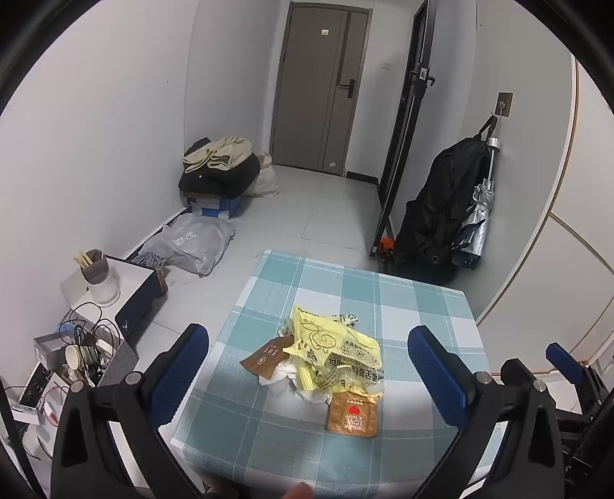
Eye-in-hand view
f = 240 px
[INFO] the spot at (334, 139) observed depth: 2.21 m
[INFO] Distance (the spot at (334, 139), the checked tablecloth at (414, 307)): 2.27 m
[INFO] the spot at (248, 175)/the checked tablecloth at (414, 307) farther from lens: the spot at (248, 175)
